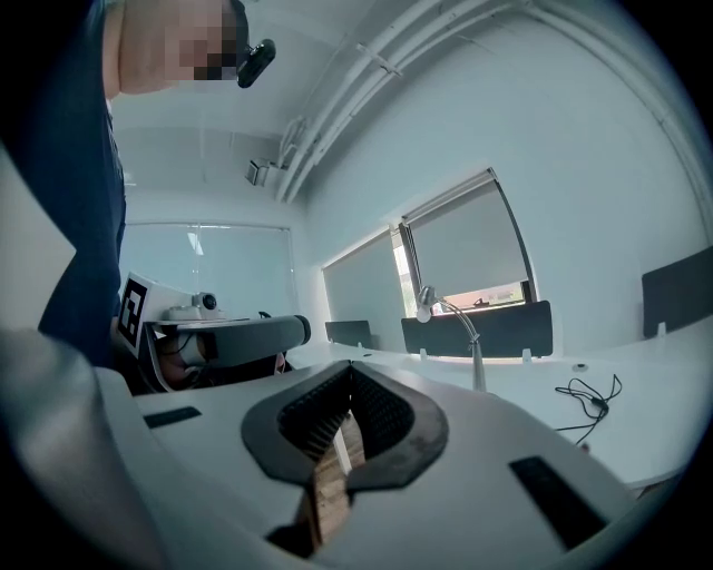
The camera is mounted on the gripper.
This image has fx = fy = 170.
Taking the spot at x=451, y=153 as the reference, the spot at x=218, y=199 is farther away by 94.6 centimetres.
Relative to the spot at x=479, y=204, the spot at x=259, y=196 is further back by 119.4 centimetres.
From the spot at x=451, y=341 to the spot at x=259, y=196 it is 274.1 centimetres.
